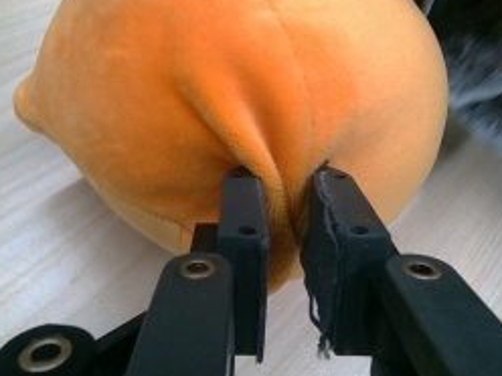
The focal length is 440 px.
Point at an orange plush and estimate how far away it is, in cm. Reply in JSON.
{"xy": [239, 49], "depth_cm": 8.9}
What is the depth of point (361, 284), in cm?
7.7
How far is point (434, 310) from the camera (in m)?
0.06
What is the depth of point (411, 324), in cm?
6.1
